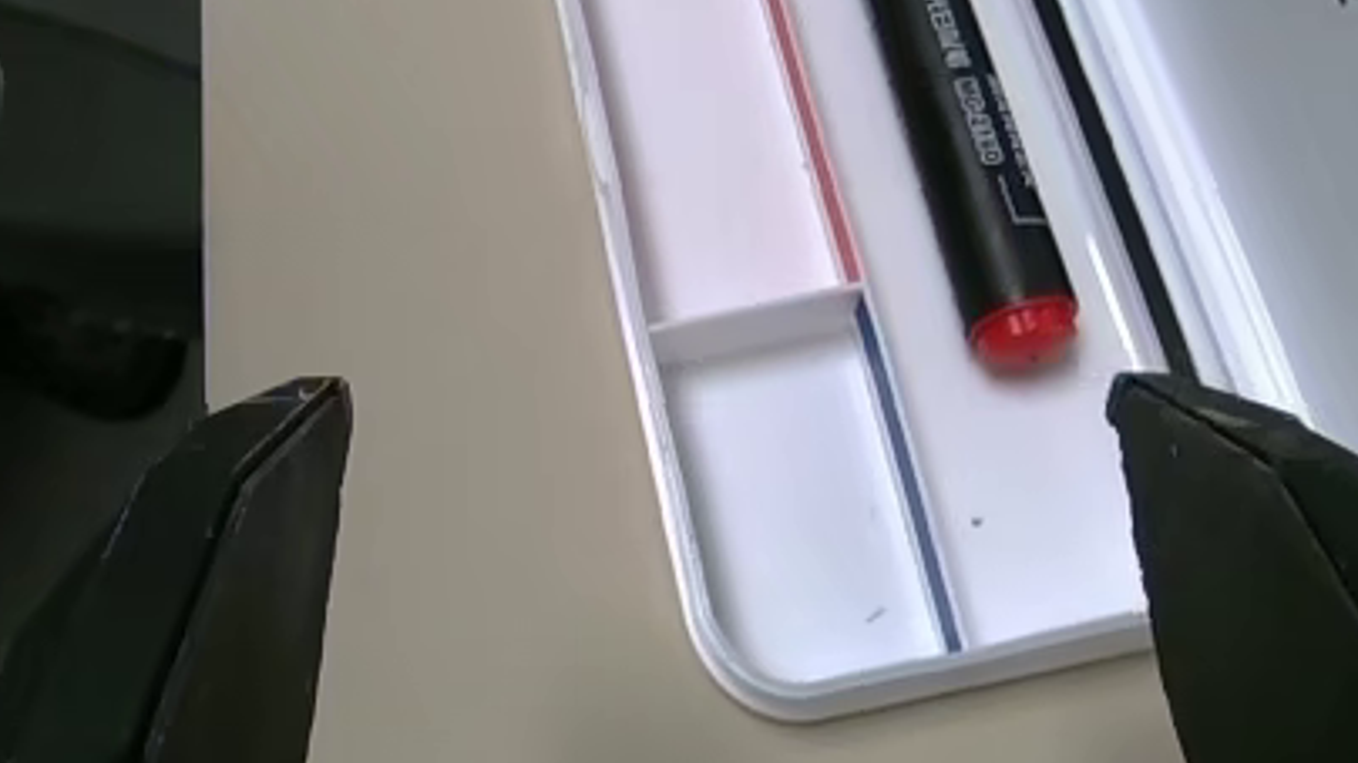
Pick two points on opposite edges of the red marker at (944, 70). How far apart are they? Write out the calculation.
True size ≈ 1.6 cm
Opposite edges: (891, 86), (985, 58)
Size in pixels = √((985 − 891)² + (86 − 58)²) = 98 px
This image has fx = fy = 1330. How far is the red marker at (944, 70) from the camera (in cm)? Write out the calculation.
Distance from the camera = focal length × true size / size in pixels = 1330 × 1.6 / 98 = 21.7 cm
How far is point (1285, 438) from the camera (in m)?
0.10
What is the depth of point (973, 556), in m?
0.21
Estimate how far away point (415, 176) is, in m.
0.24
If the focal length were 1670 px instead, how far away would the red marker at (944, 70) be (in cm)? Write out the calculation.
Distance from the camera = focal length × true size / size in pixels = 1670 × 1.6 / 98 = 27.3 cm
